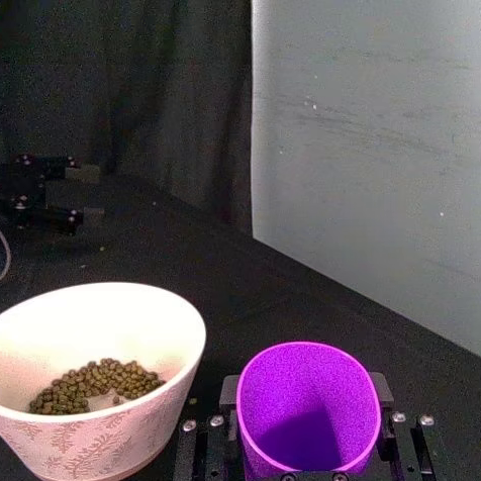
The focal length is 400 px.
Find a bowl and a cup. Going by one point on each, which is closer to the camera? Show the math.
Bowl: pixel (49, 335), depth ≈ 27.2 cm
Cup: pixel (307, 398), depth ≈ 16.4 cm
Depths: 16.4 < 27.2
Closer to the camera: cup
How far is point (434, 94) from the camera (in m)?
0.65
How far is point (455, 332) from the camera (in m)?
0.72
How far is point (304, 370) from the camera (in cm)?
16.0
